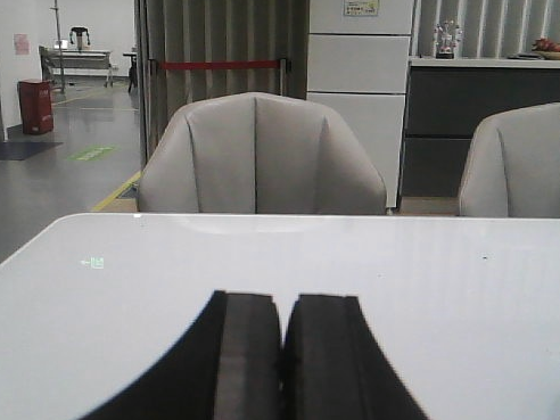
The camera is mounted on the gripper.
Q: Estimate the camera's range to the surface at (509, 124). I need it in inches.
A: 42.7 inches.
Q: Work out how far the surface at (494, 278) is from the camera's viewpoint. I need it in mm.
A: 677 millimetres.
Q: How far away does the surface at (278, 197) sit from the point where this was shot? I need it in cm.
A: 117.9 centimetres.
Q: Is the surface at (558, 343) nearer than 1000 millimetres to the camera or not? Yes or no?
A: Yes.
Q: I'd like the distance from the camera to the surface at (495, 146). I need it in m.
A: 1.067 metres.
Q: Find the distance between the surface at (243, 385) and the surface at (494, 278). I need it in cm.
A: 65.1 centimetres.
